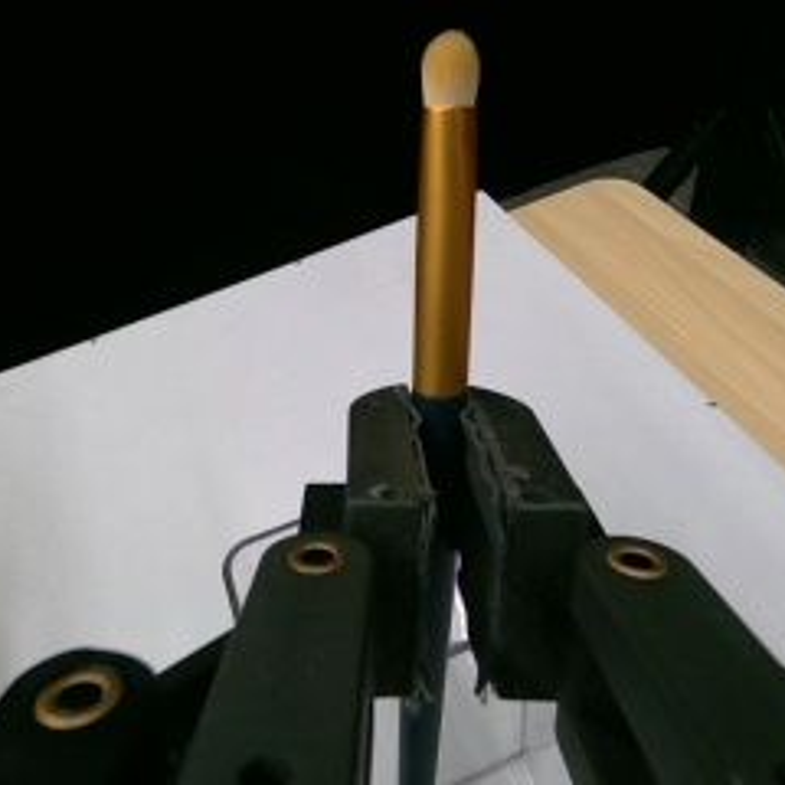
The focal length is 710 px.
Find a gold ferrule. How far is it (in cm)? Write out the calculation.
Position in the image: (446, 122)
Edges: (439, 397), (450, 110)
Size in pixels = sqrt((450 - 439)^2 + (397 - 110)^2) = 287 px
True size: about 3.6 cm
Depth = focal length * true size / size in pixels = 710 * 3.6 / 287 = 8.9 cm
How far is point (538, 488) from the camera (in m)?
0.075
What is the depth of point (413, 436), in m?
0.089
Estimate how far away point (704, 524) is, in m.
0.271
